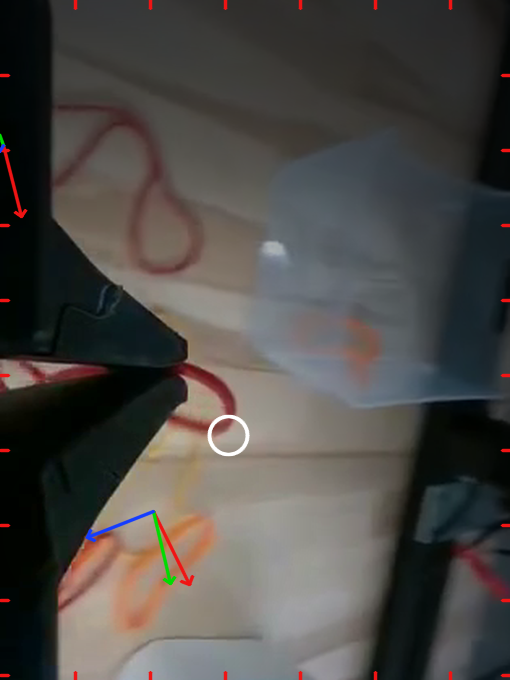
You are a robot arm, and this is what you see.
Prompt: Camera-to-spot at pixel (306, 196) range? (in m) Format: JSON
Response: {"value_m": 0.284}

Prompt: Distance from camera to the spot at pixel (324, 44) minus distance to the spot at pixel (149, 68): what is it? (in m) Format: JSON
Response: {"value_m": 0.062}

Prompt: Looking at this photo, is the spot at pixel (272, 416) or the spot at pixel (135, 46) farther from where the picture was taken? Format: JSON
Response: {"value": "spot at pixel (272, 416)"}

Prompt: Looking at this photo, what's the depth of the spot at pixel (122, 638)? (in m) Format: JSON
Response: {"value_m": 0.300}

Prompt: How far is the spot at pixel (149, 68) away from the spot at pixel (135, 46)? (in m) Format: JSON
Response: {"value_m": 0.012}

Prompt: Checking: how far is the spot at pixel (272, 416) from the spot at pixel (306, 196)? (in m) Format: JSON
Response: {"value_m": 0.140}

